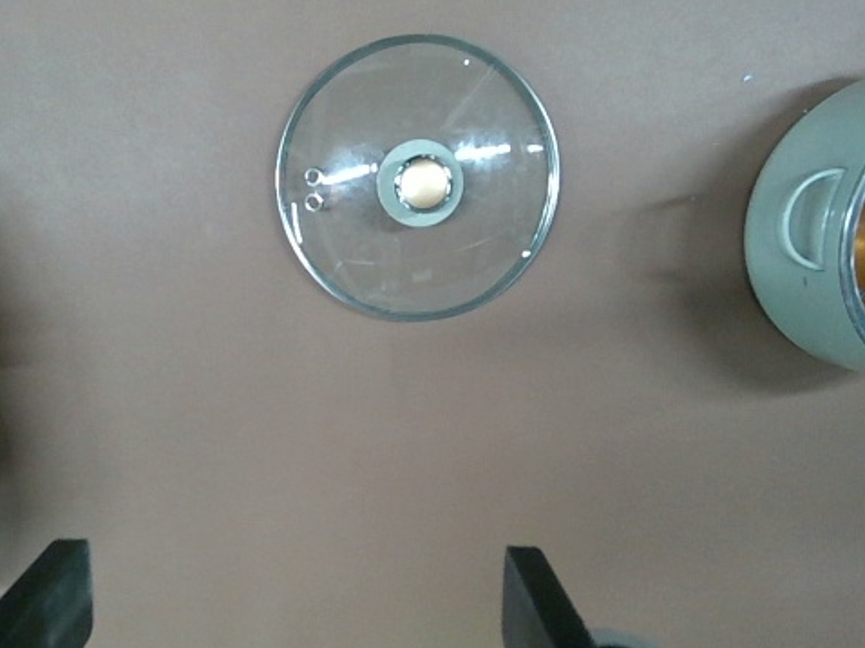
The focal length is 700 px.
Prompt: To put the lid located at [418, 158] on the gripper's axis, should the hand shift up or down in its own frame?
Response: Go up.

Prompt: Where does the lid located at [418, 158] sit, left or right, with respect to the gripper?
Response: I'm going with right.

